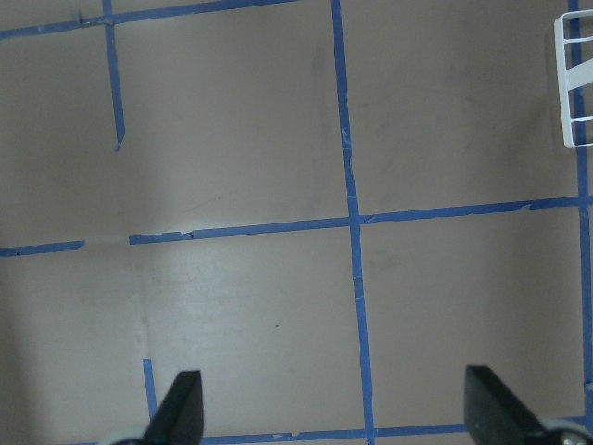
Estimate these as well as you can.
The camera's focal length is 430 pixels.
1. the depth at point (399, 44) in mm?
around 447 millimetres
2. the depth at point (368, 352) in mm?
around 478 millimetres
3. the depth at point (392, 184) in mm?
around 460 millimetres
